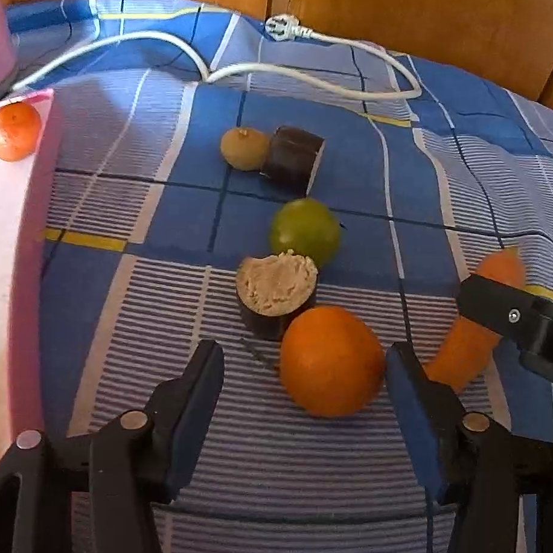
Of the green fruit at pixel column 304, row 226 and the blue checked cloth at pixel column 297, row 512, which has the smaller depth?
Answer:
the blue checked cloth
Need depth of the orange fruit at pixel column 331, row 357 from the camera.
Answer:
116 millimeters
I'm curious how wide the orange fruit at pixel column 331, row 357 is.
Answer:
36 millimeters
